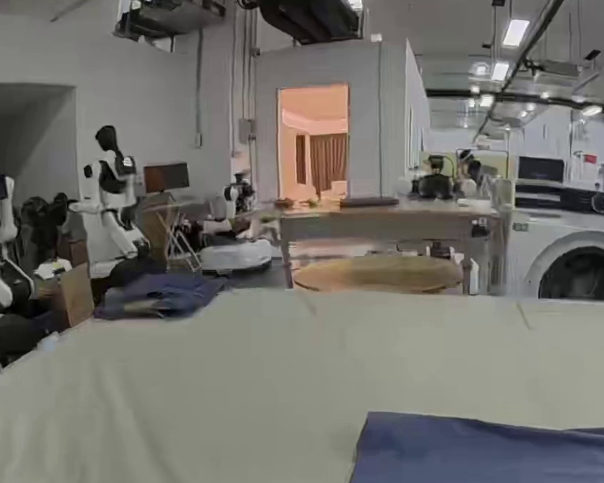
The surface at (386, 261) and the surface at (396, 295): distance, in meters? 1.10 m
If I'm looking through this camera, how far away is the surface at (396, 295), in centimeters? 91 cm
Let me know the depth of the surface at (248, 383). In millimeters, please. 523 mm
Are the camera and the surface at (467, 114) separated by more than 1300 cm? no
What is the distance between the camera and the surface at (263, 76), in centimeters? 644 cm
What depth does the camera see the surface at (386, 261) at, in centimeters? 198 cm
